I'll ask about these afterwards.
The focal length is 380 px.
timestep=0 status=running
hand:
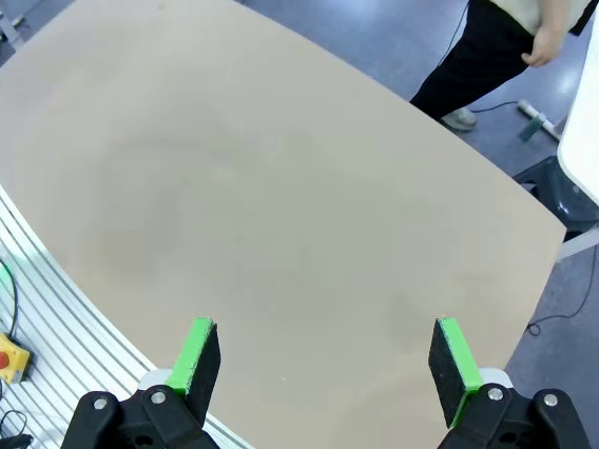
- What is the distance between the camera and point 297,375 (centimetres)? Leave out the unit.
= 49.9
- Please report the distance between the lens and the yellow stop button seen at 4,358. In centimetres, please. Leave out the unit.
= 52.9
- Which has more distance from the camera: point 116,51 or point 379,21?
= point 379,21
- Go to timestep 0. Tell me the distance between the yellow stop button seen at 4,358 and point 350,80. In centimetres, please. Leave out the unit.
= 83.4
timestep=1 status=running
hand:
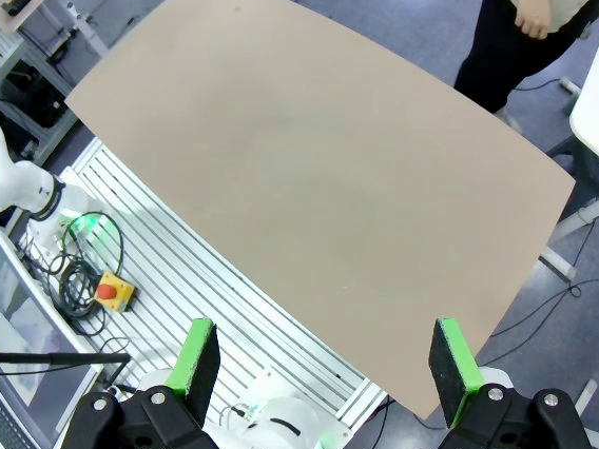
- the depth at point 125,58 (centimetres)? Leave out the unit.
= 92.6
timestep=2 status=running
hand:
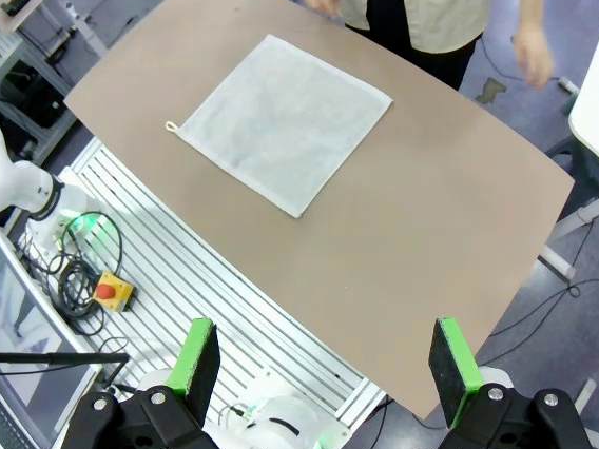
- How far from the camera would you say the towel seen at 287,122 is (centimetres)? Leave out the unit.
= 79.6
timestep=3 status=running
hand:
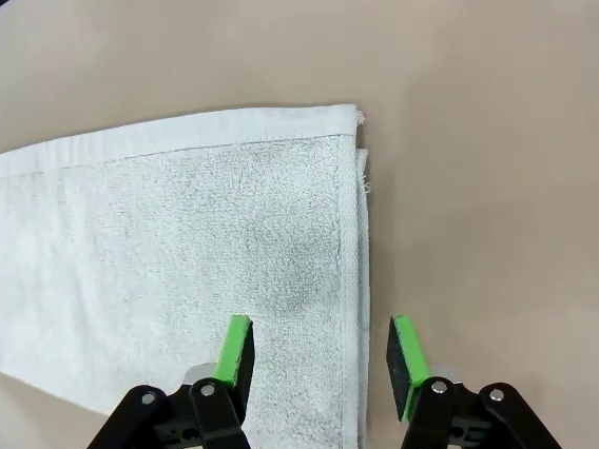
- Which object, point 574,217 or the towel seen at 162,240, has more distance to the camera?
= towel seen at 162,240
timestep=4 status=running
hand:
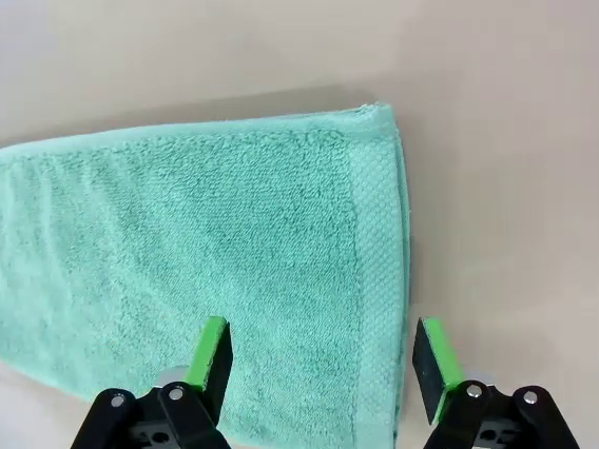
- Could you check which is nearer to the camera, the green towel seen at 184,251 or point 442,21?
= point 442,21
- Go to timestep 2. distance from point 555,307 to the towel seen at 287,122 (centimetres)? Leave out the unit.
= 144.0
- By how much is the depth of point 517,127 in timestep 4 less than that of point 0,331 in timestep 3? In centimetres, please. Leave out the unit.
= 13.2
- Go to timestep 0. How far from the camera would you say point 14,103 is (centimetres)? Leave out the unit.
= 62.5
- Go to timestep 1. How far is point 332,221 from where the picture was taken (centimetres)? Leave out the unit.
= 72.6
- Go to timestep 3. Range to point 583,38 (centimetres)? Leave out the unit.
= 12.1
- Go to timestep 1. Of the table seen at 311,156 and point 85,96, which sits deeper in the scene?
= point 85,96
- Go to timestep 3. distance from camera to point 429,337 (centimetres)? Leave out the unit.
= 16.3
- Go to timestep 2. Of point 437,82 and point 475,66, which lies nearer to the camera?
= point 437,82
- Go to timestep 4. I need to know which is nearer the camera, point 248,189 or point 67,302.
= point 248,189
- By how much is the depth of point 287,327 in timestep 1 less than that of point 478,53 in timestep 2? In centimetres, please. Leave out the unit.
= 99.8
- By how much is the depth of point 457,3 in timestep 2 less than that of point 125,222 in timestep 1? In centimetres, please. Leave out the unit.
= 24.5
